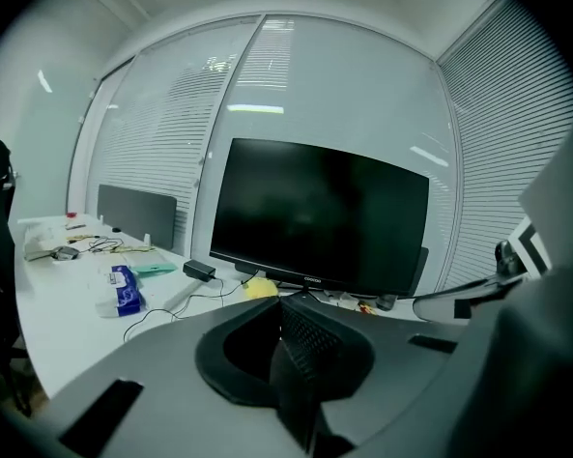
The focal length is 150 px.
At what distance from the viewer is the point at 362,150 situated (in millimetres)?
499

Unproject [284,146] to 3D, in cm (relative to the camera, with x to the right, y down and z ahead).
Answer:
(-0.4, -22.4, 36.1)

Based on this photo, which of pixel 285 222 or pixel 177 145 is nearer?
pixel 285 222

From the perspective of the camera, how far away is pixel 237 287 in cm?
43.8

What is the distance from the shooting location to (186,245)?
549 millimetres

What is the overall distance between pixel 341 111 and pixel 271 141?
1.264ft

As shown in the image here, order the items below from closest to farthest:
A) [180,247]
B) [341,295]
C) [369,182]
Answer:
[369,182] → [341,295] → [180,247]

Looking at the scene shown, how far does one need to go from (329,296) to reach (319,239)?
24.5cm

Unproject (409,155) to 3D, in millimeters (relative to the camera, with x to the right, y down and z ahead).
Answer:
(541, -321, 492)

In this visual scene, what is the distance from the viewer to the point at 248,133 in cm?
50.8

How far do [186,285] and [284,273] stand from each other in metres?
0.270

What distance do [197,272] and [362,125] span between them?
80.6 cm

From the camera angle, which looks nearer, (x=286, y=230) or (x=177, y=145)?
(x=286, y=230)

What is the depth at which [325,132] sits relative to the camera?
0.498 m

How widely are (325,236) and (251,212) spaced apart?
0.201 metres

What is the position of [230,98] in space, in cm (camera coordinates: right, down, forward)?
(-24.6, -59.1, 49.3)

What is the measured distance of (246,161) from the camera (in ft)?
1.221

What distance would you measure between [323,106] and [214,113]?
0.468 meters

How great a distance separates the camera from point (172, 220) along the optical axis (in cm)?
51.1

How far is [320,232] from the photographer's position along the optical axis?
1.191ft

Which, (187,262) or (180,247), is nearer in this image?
(187,262)

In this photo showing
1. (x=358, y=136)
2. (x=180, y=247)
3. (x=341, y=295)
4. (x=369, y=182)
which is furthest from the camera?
(x=180, y=247)

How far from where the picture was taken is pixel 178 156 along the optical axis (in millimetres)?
523
